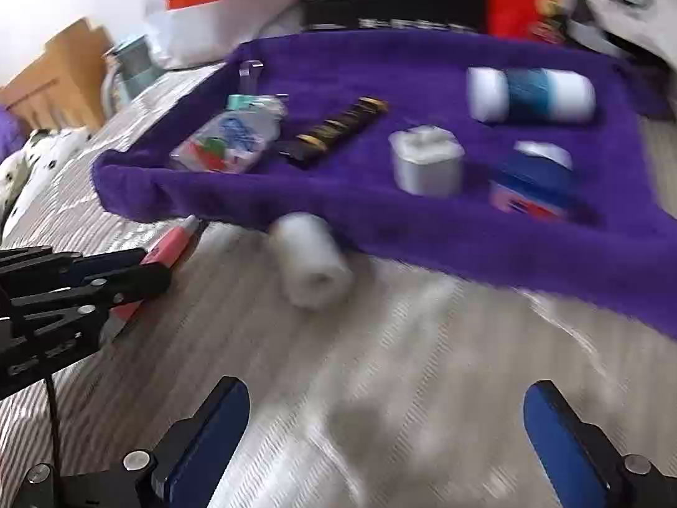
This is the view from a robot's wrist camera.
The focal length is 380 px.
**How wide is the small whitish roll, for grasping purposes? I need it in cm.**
2.9

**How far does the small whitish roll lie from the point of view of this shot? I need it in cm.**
15.2

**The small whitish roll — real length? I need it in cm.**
4.6

